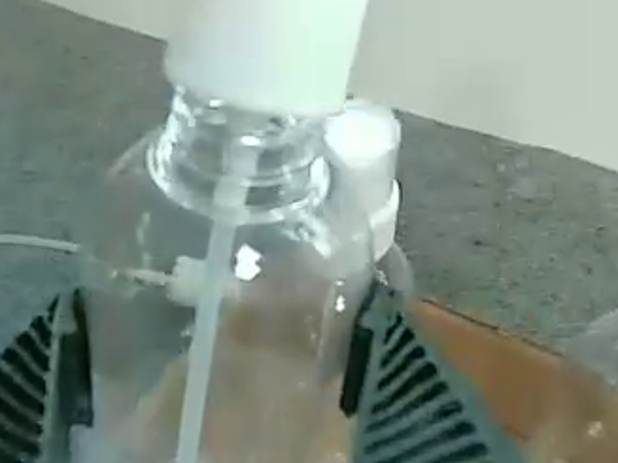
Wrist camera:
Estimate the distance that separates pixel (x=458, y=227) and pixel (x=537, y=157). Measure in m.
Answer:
0.062m
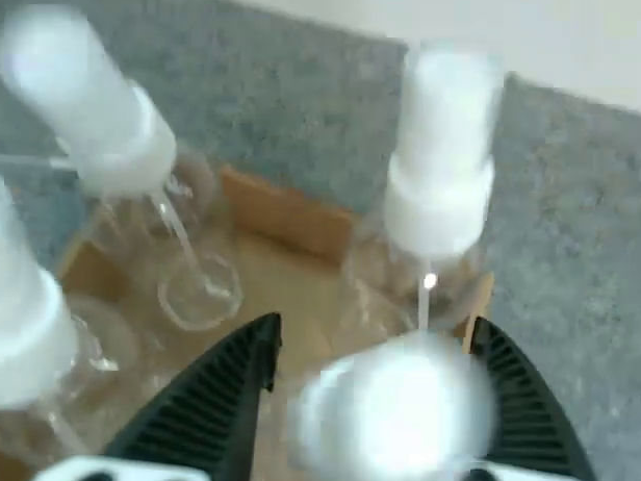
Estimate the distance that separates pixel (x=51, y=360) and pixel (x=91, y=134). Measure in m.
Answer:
0.045m
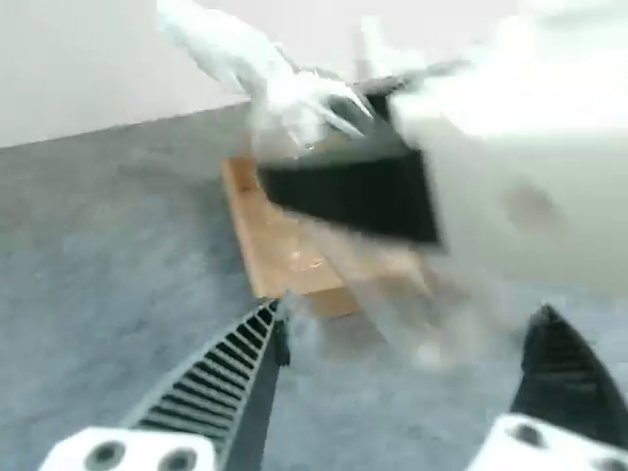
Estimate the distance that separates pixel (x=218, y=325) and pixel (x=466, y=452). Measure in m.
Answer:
0.165m
